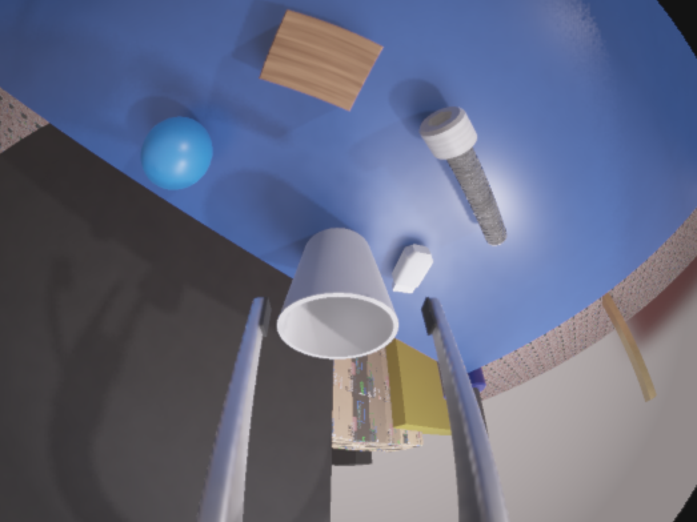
Does the ray from the fingers go within 2 in of the plug located at [411, 268]? Answer: No
In this image, is the ball located at [176, 153] less than 6 in from the tips of the fingers? Answer: Yes
In the approach direction, what's the distance between the fingertips and the plug located at [411, 268]? Answer: 2.9 in more.
How far away from the fingertips is the block located at [319, 59]? Answer: About 4.7 in.
What is the lateral distance, with direction, from the gripper tips to the bolt located at [464, 167]? Answer: Just about 2.8 in right.
